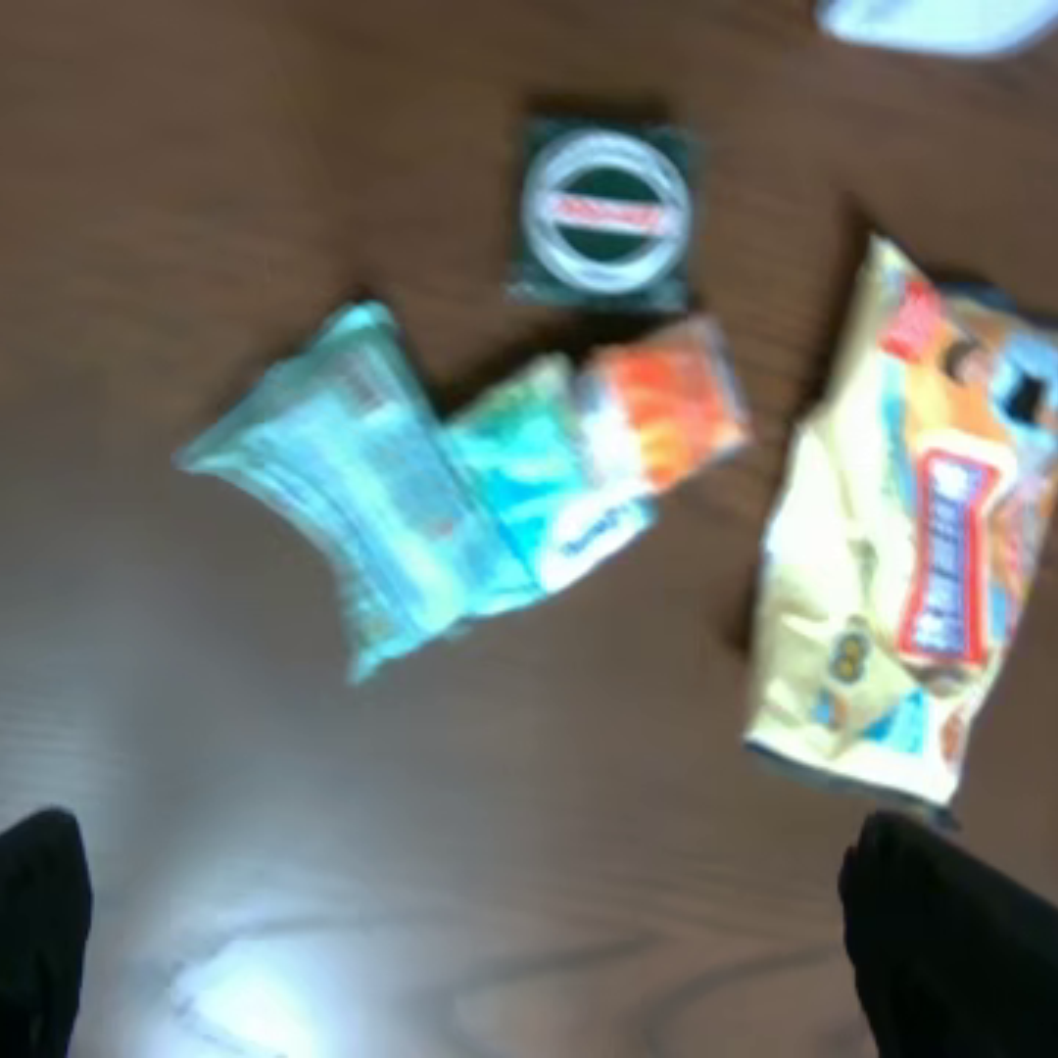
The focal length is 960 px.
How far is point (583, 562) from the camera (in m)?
0.353
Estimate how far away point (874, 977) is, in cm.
9.0
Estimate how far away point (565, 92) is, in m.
0.358
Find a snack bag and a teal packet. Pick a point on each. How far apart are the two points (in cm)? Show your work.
Snack bag: pixel (933, 445), depth ≈ 36.5 cm
Teal packet: pixel (324, 445), depth ≈ 32.1 cm
Gap across the image ≈ 22.7 cm
Depth gap = 36.5 - 32.1 = 4.4 cm
Total distance = sqrt(gap across the image^2 + depth gap^2) = sqrt(22.7^2 + 4.4^2) = 23.1 cm
